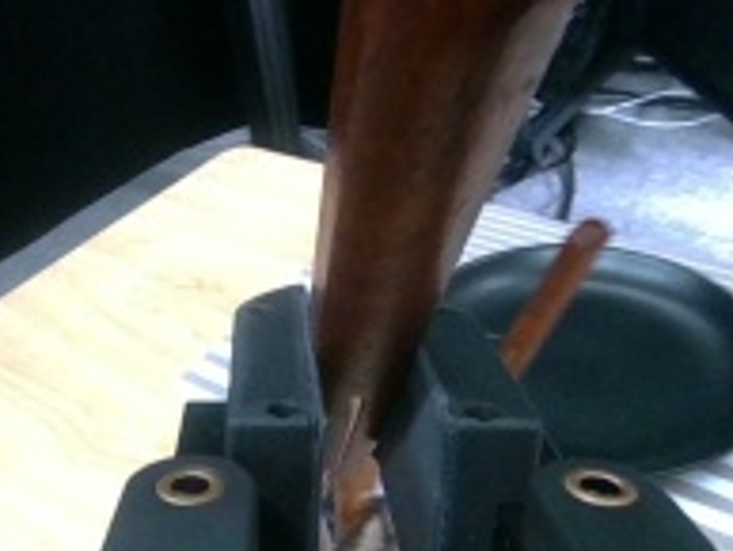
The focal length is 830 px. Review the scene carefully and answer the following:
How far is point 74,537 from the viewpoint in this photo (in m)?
0.442

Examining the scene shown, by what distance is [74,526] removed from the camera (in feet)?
1.472

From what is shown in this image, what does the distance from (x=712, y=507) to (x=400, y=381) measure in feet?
1.312

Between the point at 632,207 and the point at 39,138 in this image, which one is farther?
the point at 632,207

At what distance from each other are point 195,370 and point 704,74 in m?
1.227

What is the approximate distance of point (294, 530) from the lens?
78 millimetres

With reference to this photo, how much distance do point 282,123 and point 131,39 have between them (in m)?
0.461

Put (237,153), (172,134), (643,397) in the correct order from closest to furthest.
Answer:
(643,397) < (237,153) < (172,134)

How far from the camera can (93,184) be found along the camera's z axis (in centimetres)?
109.3

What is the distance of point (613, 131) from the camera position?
2.110 m

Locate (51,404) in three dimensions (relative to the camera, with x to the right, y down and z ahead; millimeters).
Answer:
(-214, 87, 535)

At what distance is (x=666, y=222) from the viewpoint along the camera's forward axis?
1.753 m

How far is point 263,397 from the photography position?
0.080m

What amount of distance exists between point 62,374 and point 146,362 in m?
0.061

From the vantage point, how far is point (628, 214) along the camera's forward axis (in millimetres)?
1792

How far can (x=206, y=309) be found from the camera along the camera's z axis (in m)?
0.610

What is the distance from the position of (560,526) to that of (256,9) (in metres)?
1.370

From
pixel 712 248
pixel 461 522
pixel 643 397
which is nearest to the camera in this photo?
pixel 461 522

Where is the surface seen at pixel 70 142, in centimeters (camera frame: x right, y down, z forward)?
(-38.4, -17.3, 104.2)

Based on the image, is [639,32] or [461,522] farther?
[639,32]

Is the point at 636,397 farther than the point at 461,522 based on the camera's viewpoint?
Yes

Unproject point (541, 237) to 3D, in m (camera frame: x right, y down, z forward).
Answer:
(0.130, -0.028, 0.650)

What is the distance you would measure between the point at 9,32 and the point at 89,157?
20.0 cm
